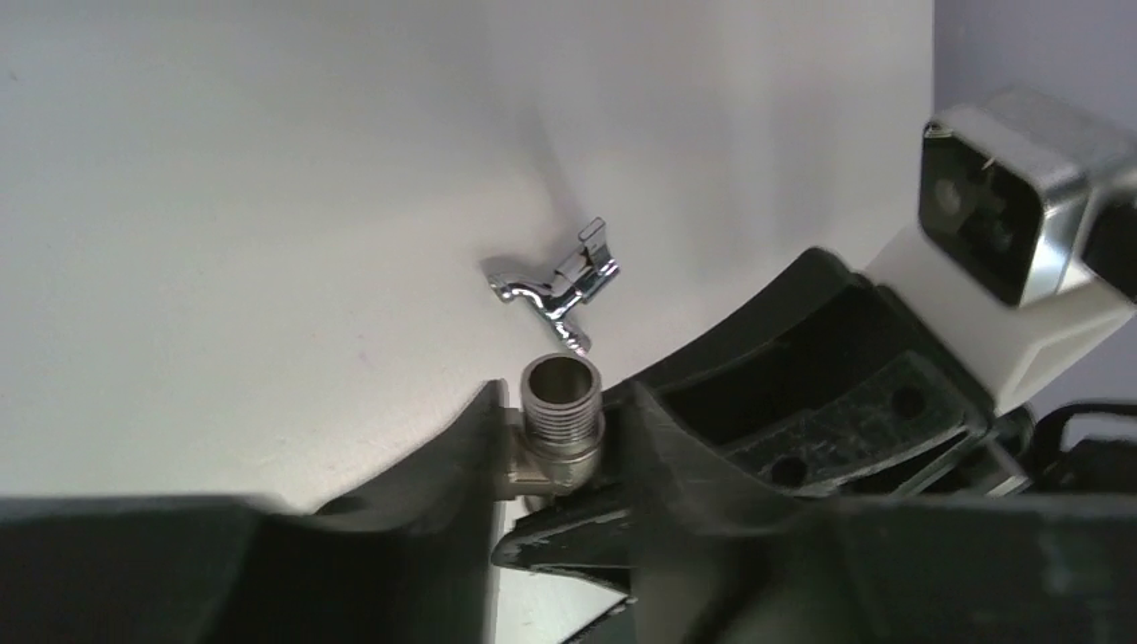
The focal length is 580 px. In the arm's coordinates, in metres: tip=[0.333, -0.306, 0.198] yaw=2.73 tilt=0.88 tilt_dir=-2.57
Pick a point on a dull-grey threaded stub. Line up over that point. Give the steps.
Dull-grey threaded stub: at (561, 417)
Where the gripper would land: (565, 392)
Error right in the image ~ -0.009 m
Error up in the image ~ -0.001 m
Image right, in the arm's axes = (cos(yaw), sin(yaw)) = (cos(2.73), sin(2.73)) = (-0.916, 0.400)
Image up, in the arm's axes = (-sin(yaw), cos(yaw)) = (-0.400, -0.916)
Move = error right * image right + error up * image up = -0.009 * (-0.916, 0.400) + (-0.001) * (-0.400, -0.916) = (0.009, -0.003) m
New position = tip + move = (0.333, -0.306) + (0.009, -0.003) = (0.342, -0.309) m
Distance to move = sqrt(0.009**2 + (-0.003)**2) = 0.009 m
Lined up to begin with (within 0.02 m)? 0.009 < 0.02, so yes
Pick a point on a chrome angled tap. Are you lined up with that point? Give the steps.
Chrome angled tap: at (557, 282)
Where the gripper would land: (565, 392)
Error right in the image ~ 0.104 m
Error up in the image ~ 0.006 m
Image right, in the arm's axes = (cos(yaw), sin(yaw)) = (cos(2.73), sin(2.73)) = (-0.916, 0.400)
Image up, in the arm's axes = (-sin(yaw), cos(yaw)) = (-0.400, -0.916)
Move = error right * image right + error up * image up = 0.104 * (-0.916, 0.400) + 0.006 * (-0.400, -0.916) = (-0.098, 0.036) m
New position = tip + move = (0.333, -0.306) + (-0.098, 0.036) = (0.235, -0.270) m
Distance to move = sqrt((-0.098)**2 + 0.036**2) = 0.104 m
Lined up (within 0.02 m)? 0.104 >= 0.02, so no
